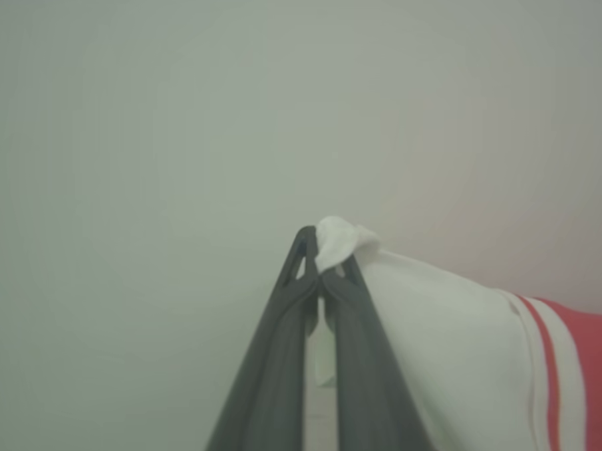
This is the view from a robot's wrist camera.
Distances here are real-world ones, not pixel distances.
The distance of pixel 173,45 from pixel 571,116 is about 29.9 centimeters.
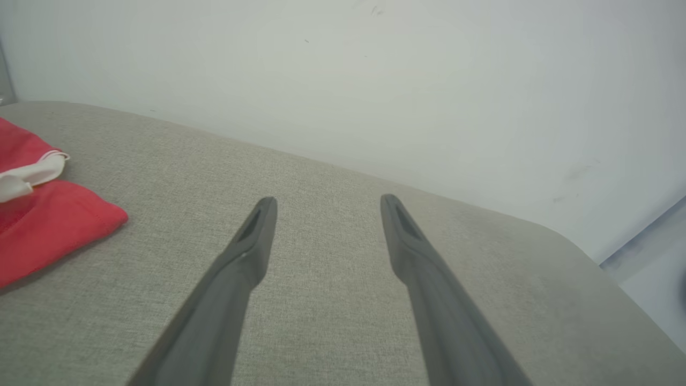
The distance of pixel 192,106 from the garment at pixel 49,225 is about 42.3 centimeters.
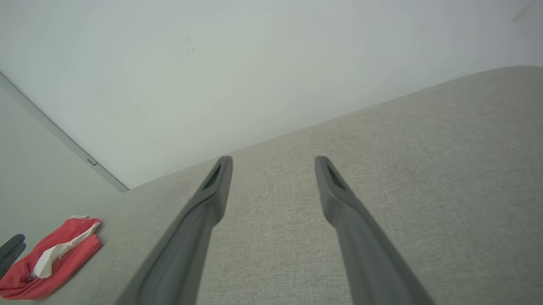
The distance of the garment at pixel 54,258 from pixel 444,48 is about 97.3 centimeters.
